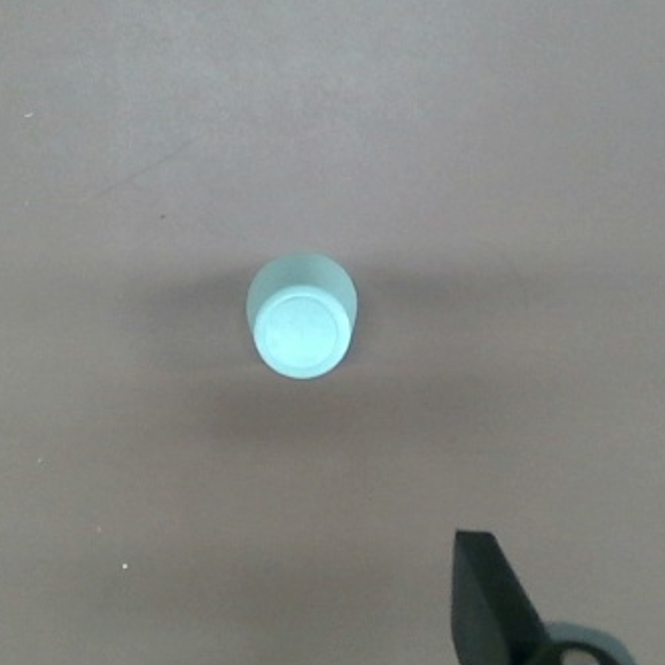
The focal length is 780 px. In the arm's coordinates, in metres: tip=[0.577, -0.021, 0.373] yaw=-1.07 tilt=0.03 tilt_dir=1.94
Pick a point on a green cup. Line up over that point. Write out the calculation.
Green cup: at (305, 317)
Spot straight below the gripper: (272, 312)
Gap right in the picture ≈ 0.020 m
Gap up in the picture ≈ -0.004 m
Picture right, in the arm's axes = (cos(yaw), sin(yaw)) = (cos(-1.07), sin(-1.07)) = (0.480, -0.877)
Picture up, in the arm's axes = (-sin(yaw), cos(yaw)) = (0.877, 0.480)
Move = gap right · picture right + gap up · picture up = 0.020 · (0.480, -0.877) + (-0.004) · (0.877, 0.480) = (0.006, -0.019) m
Goal = tip + move = (0.577, -0.021) + (0.006, -0.019) = (0.583, -0.040) m
Distance to move = √(0.006² + (-0.019)²) = 0.01992 m
Lined up already (within 0.02 m)? 0.01992 < 0.02, so yes
